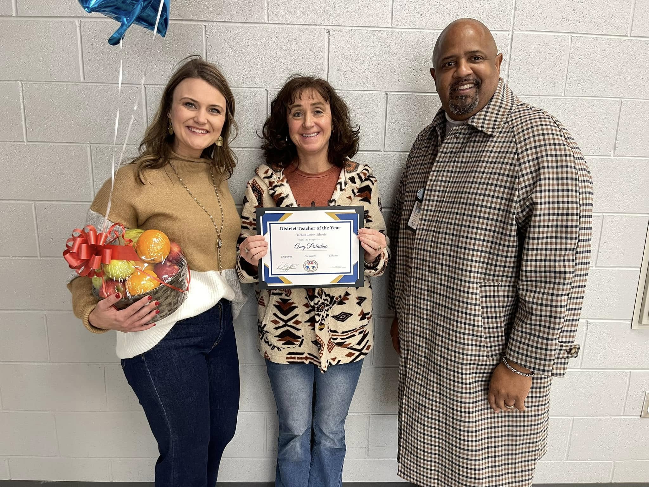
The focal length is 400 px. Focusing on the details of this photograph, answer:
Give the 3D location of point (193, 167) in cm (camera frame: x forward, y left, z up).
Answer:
(133, 44, 25)

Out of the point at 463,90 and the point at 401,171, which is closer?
the point at 463,90

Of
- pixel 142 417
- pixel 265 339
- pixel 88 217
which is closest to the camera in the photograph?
pixel 88 217

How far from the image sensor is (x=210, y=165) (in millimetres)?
1392

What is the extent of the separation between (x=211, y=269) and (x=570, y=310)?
3.60 ft

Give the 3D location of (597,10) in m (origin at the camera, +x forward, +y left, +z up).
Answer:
(1.48, -1.02, 0.87)

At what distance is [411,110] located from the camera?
157 centimetres

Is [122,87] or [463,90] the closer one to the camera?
[463,90]

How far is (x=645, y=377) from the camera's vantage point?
1769mm

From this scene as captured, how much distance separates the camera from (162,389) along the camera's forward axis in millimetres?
1200

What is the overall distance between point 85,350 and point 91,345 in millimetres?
34

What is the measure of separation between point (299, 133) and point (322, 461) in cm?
121

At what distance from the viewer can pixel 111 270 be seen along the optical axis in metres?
1.00

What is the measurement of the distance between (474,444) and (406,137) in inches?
44.4

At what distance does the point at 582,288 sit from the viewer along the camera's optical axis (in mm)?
1143

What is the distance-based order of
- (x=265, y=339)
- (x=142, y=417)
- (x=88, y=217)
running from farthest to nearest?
(x=142, y=417)
(x=265, y=339)
(x=88, y=217)

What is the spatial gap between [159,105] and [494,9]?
1257 mm

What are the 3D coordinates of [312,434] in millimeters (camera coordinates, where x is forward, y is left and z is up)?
(1630, 50, -784)

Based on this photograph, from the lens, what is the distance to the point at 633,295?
66.7 inches

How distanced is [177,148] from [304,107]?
44cm

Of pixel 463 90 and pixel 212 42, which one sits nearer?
pixel 463 90

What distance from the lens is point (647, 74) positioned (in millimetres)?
1535

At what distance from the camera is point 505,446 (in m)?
1.30
